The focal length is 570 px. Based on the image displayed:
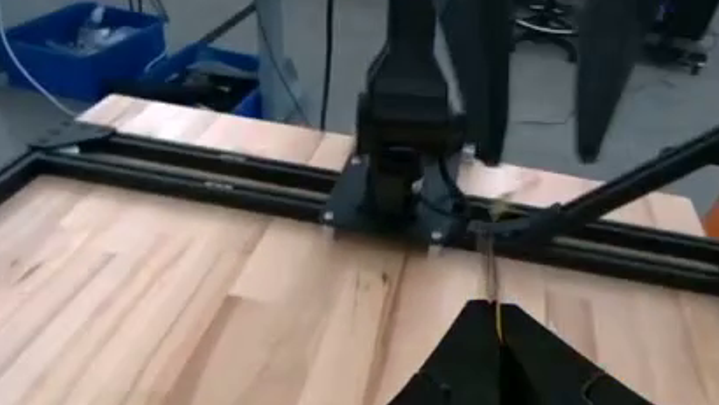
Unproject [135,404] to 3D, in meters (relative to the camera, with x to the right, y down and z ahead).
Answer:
(-0.155, 0.142, 0.416)

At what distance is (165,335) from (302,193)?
21.8 centimetres

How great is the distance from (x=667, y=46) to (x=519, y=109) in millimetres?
1500

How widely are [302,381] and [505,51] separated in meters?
0.347

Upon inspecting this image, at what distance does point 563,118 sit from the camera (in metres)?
2.846

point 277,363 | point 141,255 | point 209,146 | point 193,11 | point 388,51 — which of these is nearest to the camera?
point 277,363

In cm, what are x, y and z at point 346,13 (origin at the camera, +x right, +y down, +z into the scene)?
(-7.2, -125.2, 389.1)

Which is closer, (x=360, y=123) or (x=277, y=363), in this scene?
(x=277, y=363)

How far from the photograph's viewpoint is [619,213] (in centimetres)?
63.3

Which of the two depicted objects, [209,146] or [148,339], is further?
[209,146]

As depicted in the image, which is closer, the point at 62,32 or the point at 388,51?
the point at 388,51

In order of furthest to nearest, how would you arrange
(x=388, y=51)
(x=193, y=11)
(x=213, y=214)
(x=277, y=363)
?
(x=193, y=11) > (x=213, y=214) > (x=388, y=51) > (x=277, y=363)

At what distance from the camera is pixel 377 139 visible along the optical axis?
0.513m

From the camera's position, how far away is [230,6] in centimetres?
353.9

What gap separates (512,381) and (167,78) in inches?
102.00

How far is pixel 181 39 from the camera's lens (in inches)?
120.60

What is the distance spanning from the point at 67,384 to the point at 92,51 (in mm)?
2305

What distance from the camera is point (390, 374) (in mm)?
441

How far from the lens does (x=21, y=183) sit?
24.53 inches

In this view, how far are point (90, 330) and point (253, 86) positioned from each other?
207.9 cm

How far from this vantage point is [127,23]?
9.535 ft

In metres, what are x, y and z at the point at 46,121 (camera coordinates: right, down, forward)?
(-1.233, -0.316, 2.479)

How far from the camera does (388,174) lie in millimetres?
549
